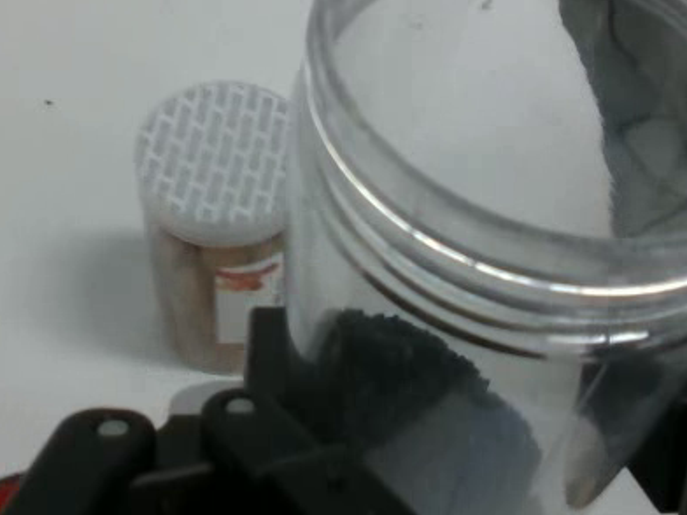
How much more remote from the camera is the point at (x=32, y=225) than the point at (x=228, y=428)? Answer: The point at (x=32, y=225) sits 0.354 m further back.
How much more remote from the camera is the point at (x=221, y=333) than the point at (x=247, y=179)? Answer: The point at (x=221, y=333) sits 0.058 m further back.
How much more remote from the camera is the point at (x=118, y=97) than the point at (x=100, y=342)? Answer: The point at (x=118, y=97) sits 0.075 m further back.
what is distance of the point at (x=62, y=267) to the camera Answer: 0.481 m, roughly.
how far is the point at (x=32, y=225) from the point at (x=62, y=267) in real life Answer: It's about 0.028 m.
